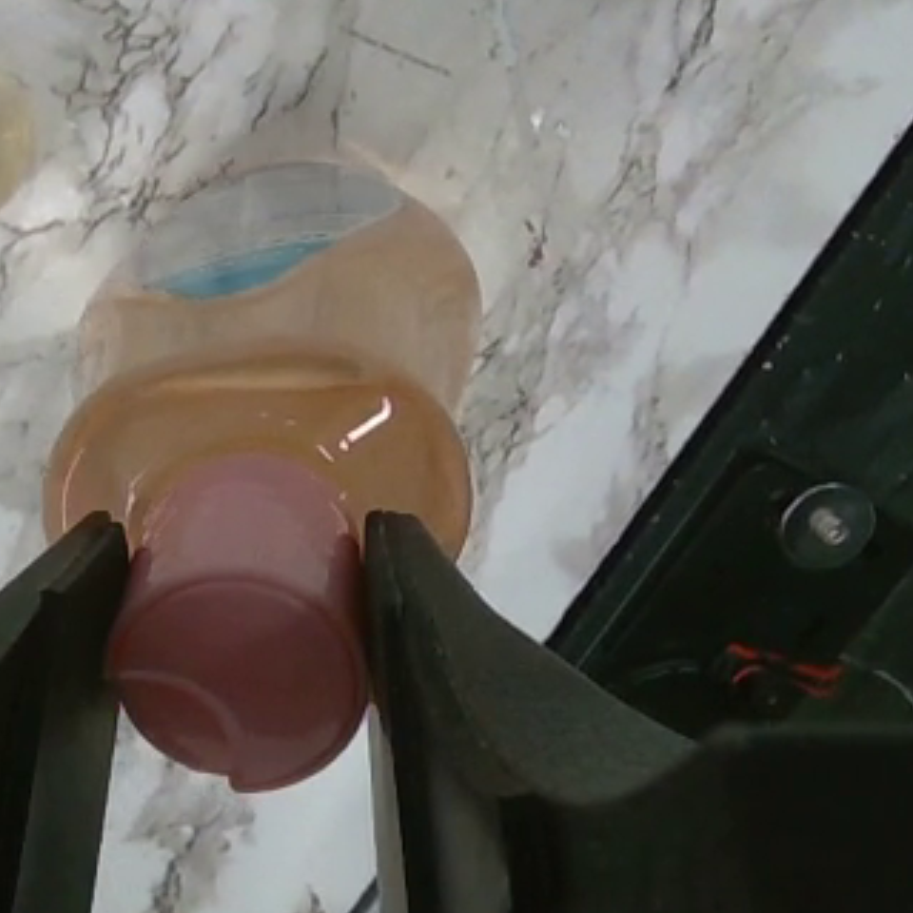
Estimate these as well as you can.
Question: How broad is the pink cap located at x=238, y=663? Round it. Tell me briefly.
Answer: Maybe 3 cm.

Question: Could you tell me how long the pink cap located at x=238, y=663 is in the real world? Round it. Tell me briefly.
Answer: Looks like 4 cm.

